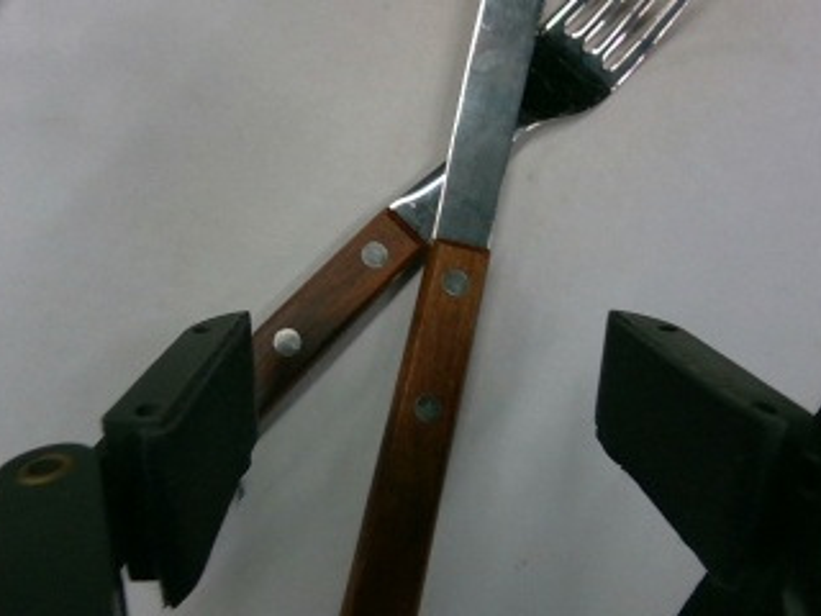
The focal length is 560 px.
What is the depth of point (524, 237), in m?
0.134
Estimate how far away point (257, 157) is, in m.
0.134
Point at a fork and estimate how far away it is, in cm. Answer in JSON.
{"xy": [599, 37], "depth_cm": 14.0}
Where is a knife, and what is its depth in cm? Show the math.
Pixel: (414, 458)
Opposite edges: (419, 301), (474, 313)
Apparent size = √((474 − 419)² + (313 − 301)²) = 56 px
Real size ≈ 1.2 cm
Depth = focal length × real size / apparent size = 560 × 1.2 / 56 = 12.0 cm
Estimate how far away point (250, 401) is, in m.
0.091
